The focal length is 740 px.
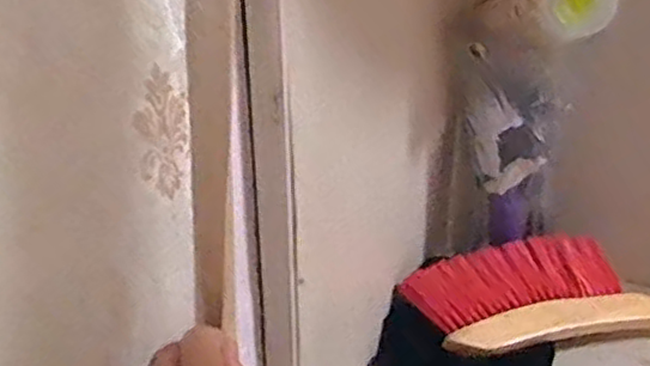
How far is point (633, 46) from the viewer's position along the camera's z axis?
2.115ft

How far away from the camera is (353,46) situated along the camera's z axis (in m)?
0.515

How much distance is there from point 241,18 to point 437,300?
0.356 meters

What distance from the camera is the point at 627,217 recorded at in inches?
29.83

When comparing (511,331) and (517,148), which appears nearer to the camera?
(511,331)

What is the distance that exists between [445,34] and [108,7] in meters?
0.433

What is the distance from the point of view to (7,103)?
0.891ft

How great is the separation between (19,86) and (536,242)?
55.6cm

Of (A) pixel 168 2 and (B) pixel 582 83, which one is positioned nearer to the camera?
(A) pixel 168 2

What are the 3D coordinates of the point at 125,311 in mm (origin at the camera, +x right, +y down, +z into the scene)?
(-96, 62, 356)

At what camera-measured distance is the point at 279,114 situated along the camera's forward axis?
0.424m

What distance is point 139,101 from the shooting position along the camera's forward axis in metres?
0.339

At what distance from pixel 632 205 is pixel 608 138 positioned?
78 mm

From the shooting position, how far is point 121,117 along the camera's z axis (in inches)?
12.93

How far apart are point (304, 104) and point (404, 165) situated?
21.5cm

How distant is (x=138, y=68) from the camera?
1.098 feet

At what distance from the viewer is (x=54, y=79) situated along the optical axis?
0.290m

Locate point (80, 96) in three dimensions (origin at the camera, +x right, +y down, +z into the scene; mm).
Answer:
(-99, -35, 304)

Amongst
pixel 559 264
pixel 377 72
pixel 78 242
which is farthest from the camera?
pixel 559 264

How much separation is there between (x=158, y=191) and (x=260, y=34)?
10.9 centimetres

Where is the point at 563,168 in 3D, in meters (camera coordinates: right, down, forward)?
(0.249, -0.016, 0.771)

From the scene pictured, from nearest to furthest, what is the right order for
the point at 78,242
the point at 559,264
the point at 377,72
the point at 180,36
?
the point at 78,242 < the point at 180,36 < the point at 377,72 < the point at 559,264

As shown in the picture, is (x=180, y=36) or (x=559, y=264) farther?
(x=559, y=264)
